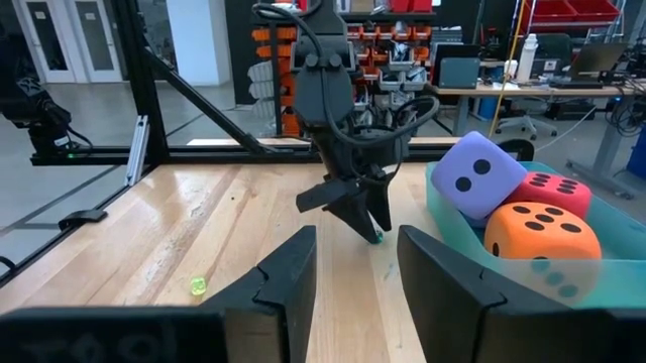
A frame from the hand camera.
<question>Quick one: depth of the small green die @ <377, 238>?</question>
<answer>0.421m</answer>
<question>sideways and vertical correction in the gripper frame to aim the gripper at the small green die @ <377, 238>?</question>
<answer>right 0.056m, down 0.157m</answer>
